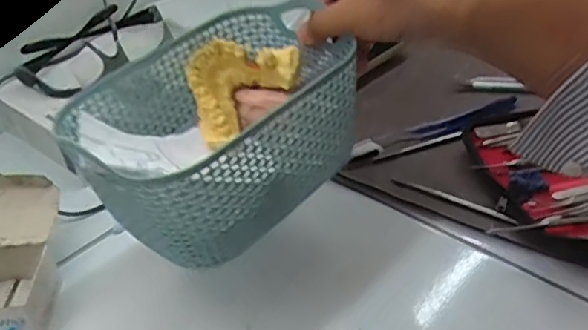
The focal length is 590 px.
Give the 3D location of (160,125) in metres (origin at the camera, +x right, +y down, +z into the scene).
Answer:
(-0.088, -0.026, 0.403)

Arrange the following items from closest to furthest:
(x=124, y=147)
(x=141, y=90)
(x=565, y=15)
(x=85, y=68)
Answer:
(x=565, y=15) < (x=124, y=147) < (x=141, y=90) < (x=85, y=68)

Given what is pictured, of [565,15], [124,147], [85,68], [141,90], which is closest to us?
[565,15]

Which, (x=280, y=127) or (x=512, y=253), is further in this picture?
(x=512, y=253)

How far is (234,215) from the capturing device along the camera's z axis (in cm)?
32.7

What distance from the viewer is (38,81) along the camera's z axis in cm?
51.5

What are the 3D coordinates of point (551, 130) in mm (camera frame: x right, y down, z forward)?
(149, -20, 336)

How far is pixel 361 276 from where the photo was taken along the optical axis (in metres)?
0.442

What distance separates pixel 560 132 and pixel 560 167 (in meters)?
0.026

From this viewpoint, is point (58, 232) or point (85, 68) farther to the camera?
point (85, 68)

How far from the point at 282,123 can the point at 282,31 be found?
0.114 meters

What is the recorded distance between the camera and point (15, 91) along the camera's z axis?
0.515 metres

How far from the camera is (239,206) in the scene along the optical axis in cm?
32.6

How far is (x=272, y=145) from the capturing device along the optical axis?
1.067ft

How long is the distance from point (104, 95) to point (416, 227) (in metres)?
0.238

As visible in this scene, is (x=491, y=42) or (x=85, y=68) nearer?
(x=491, y=42)

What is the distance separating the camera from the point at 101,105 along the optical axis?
0.368 m

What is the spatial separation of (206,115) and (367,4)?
11.7 centimetres

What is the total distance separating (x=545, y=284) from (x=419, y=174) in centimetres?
13.6

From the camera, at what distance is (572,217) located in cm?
40.9

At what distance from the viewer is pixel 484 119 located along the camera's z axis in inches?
19.57

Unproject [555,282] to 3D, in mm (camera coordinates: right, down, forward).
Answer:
(176, 79, 387)
